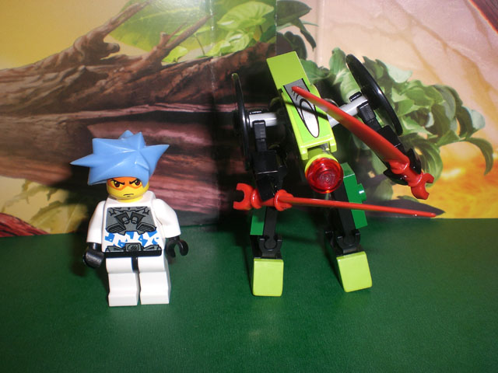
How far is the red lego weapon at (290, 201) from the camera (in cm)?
13.4
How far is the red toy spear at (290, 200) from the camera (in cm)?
13.4
